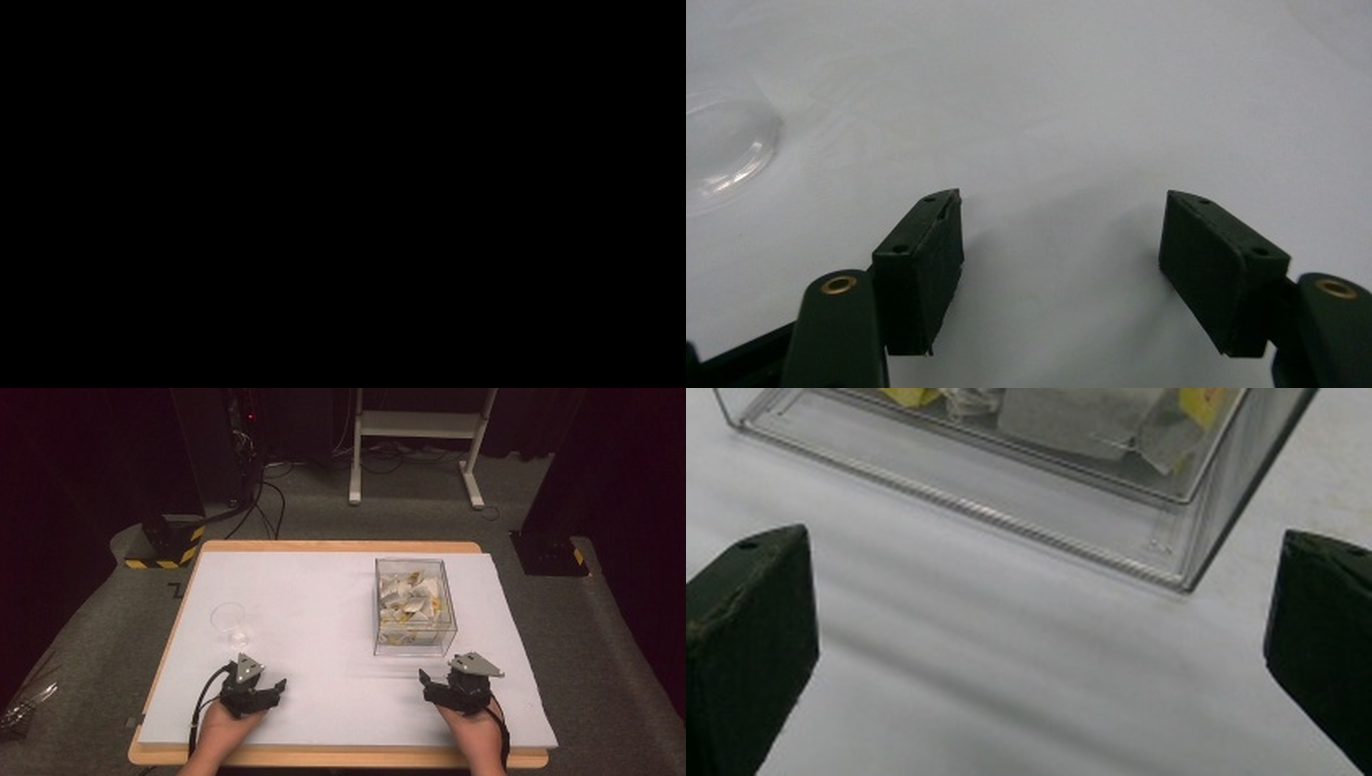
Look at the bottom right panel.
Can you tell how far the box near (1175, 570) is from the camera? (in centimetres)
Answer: 17.3 cm
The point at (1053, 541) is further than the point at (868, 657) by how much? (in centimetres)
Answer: 2.3 cm
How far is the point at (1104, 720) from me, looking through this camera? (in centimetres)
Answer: 14.9 cm
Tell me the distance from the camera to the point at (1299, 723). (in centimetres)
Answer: 15.3 cm
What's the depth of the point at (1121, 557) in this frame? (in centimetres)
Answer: 17.2 cm
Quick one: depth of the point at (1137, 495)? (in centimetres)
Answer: 18.5 cm
